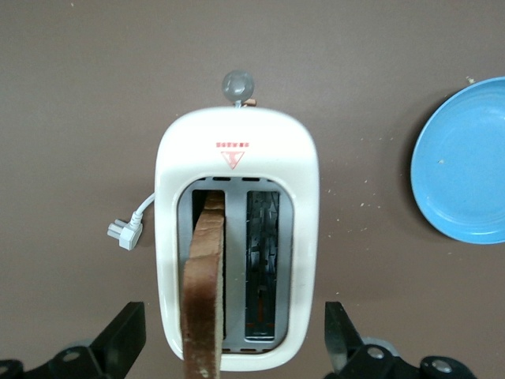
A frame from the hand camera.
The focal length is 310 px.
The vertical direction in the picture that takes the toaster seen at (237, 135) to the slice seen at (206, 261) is down.
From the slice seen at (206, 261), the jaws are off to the right as seen in the photo.
